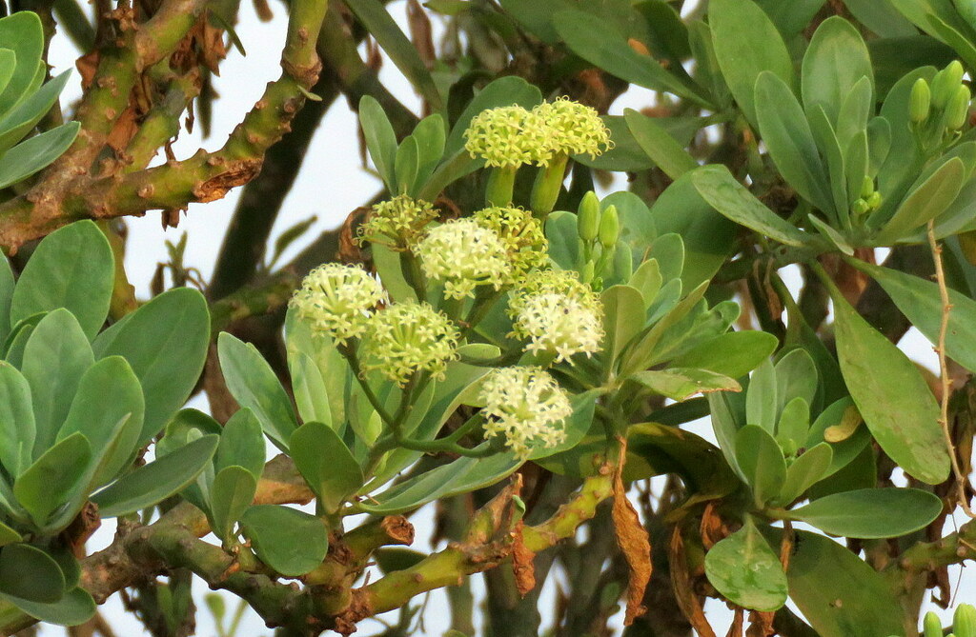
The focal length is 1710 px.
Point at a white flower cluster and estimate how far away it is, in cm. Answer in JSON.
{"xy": [524, 408], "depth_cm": 36.4}
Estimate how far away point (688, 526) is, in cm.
51.9
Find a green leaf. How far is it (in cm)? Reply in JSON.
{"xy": [889, 396], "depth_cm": 48.8}
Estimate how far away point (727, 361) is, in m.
0.460
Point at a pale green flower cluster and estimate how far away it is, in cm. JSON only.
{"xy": [535, 132], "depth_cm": 39.8}
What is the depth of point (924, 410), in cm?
48.8
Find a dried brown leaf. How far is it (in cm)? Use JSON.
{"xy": [632, 544], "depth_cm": 44.4}
